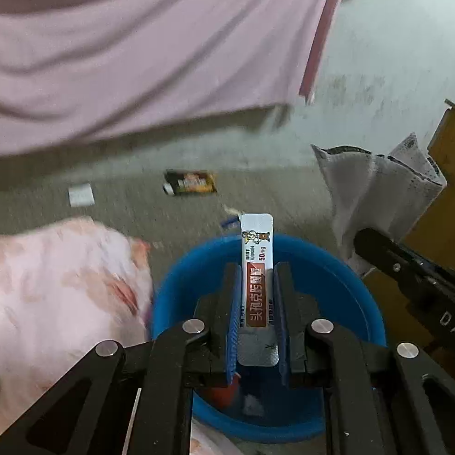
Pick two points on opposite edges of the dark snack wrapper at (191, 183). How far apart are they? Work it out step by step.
True size ≈ 21.5 cm
Edge pixels: (164, 183), (214, 183)
Size in the image = 214 - 164 = 50 px
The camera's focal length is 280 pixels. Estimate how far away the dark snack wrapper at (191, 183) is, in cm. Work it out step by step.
Distance = focal length × true size / size in the image = 280 × 21.5 / 50 = 120.4 cm
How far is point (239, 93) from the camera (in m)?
0.994
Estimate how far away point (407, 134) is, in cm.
177.0
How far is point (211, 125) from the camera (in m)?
1.133
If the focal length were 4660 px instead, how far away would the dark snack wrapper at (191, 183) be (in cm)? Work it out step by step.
Distance = focal length × true size / size in the image = 4660 × 21.5 / 50 = 2003.8 cm
